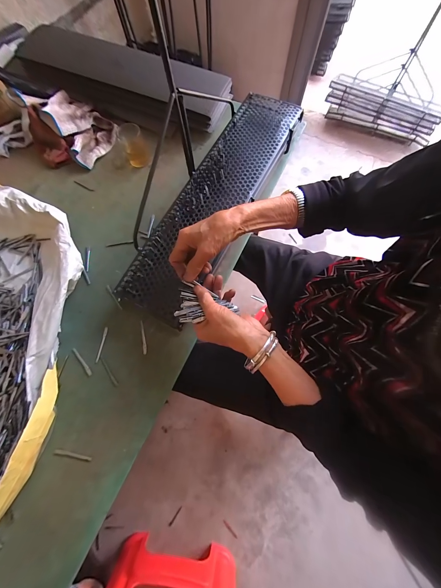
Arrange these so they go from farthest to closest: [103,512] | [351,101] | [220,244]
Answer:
1. [351,101]
2. [103,512]
3. [220,244]

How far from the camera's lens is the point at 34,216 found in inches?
19.82

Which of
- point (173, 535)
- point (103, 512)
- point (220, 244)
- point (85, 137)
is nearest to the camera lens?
point (220, 244)

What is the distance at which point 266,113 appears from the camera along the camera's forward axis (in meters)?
0.516

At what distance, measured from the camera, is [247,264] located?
578 millimetres

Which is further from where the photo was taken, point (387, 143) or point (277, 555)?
point (387, 143)

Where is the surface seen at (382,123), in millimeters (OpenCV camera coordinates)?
(927, -983, 1242)

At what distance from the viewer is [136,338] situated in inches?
18.49

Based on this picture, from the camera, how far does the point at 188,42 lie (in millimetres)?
1084

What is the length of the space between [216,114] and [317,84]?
1.584 meters

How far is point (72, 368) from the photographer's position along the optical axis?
0.451m

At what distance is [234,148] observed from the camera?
0.492m

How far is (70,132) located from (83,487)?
78.1cm

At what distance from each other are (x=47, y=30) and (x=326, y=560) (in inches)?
78.82

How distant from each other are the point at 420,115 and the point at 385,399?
5.388 feet

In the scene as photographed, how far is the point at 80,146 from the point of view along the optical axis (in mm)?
561

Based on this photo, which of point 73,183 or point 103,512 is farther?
point 73,183

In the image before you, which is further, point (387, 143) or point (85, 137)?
point (387, 143)

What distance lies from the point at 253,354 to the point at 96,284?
391mm

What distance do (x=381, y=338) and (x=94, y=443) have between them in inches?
19.11

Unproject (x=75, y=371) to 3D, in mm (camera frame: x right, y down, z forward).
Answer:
(-278, 145, 450)

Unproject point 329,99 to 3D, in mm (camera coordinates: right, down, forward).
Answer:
(648, -1167, 1291)

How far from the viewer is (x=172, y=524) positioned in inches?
34.27
